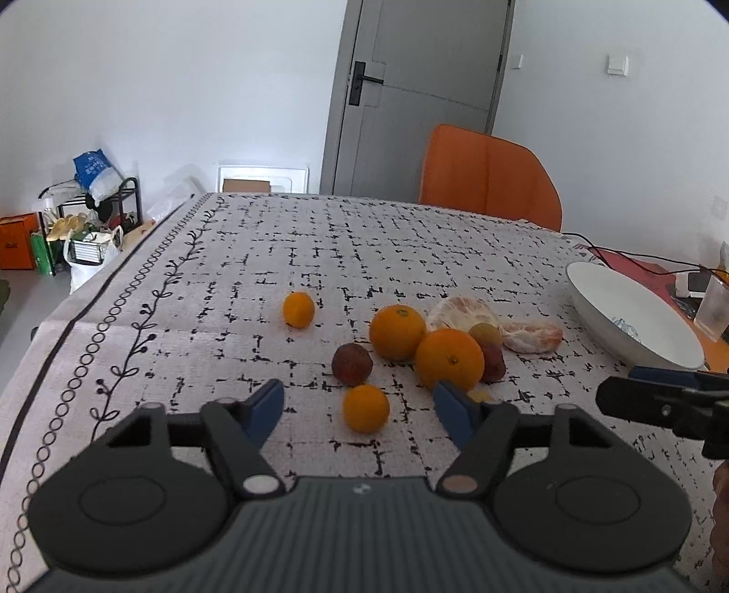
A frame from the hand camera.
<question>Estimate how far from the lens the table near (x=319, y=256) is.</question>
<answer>about 33.2 centimetres</answer>
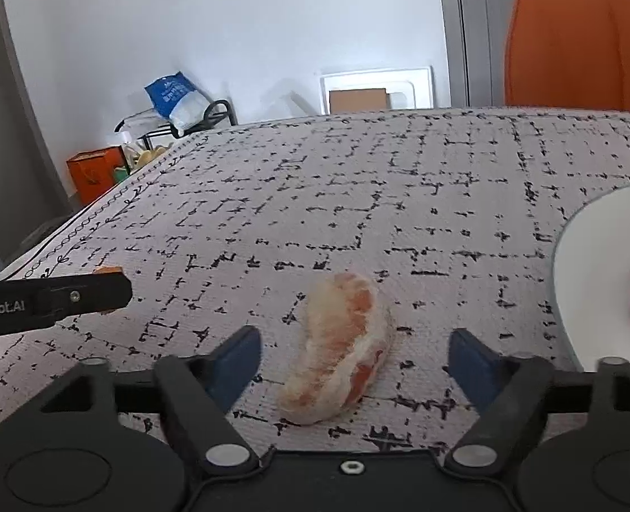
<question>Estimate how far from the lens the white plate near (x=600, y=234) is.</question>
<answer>about 17.6 centimetres</answer>
